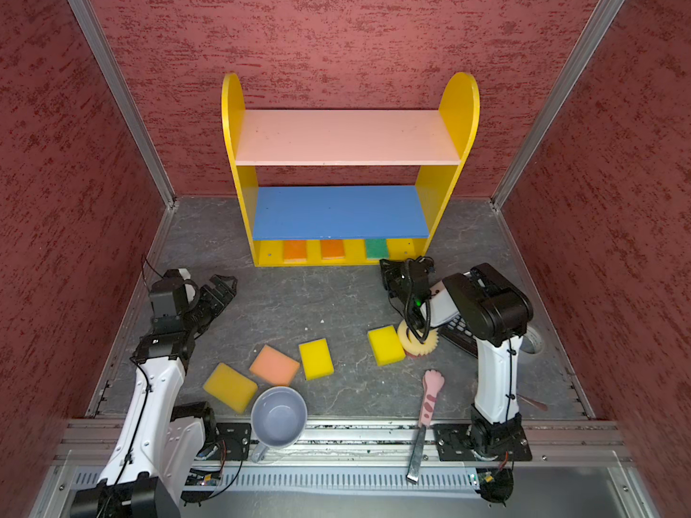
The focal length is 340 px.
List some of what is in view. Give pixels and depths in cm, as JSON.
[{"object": "large yellow sponge", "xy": [226, 383], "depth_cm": 82.3}, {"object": "salmon orange sponge", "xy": [272, 366], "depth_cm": 84.2}, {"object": "pink handled knife", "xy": [432, 381], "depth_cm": 82.0}, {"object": "yellow shelf unit pink blue", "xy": [288, 227], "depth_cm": 91.9}, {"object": "small red stick tool", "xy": [542, 405], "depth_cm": 81.1}, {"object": "grey blue mug", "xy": [279, 417], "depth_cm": 78.3}]
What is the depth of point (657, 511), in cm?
68.4
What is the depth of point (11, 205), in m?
0.626
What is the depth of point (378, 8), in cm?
79.7
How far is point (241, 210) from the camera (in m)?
0.855
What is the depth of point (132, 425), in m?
0.459
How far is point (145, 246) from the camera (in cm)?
113.0
